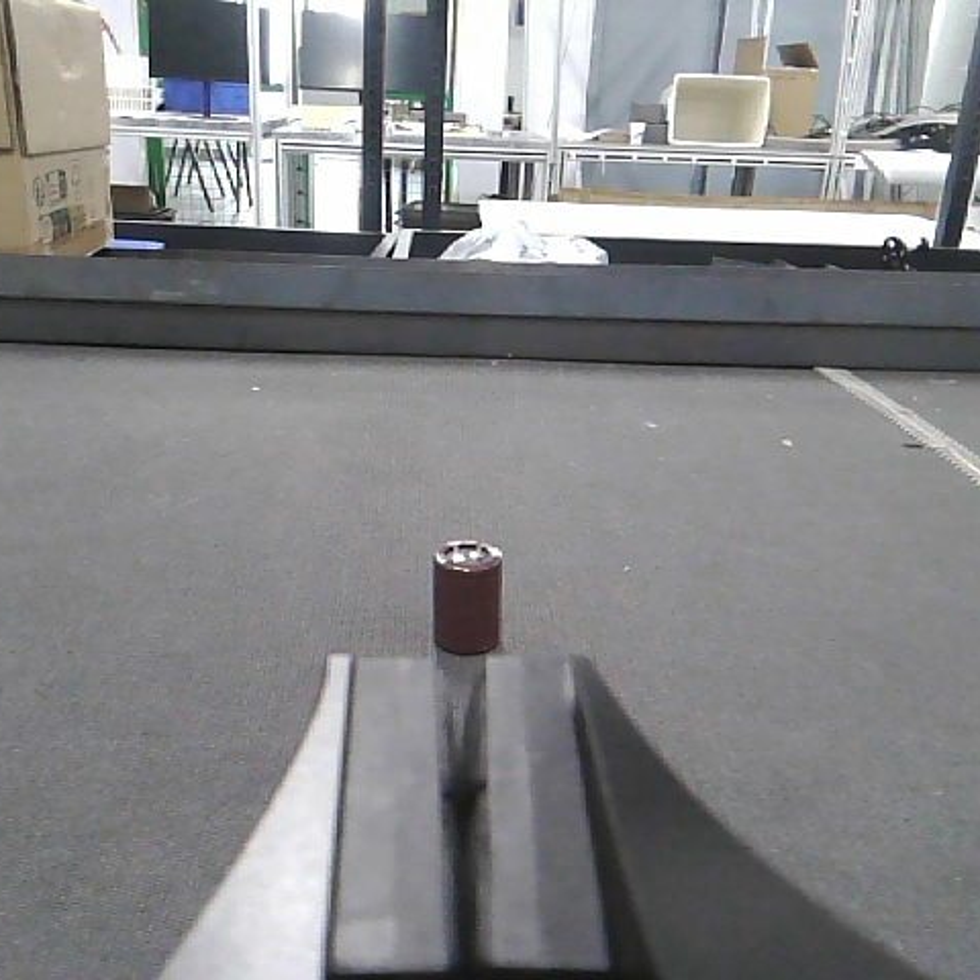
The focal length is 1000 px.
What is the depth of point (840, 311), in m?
0.88
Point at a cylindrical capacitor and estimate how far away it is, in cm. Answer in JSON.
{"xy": [464, 597], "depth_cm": 43.3}
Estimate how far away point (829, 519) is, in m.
0.59
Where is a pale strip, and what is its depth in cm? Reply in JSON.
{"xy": [970, 470], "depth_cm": 67.3}
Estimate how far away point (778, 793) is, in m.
0.36
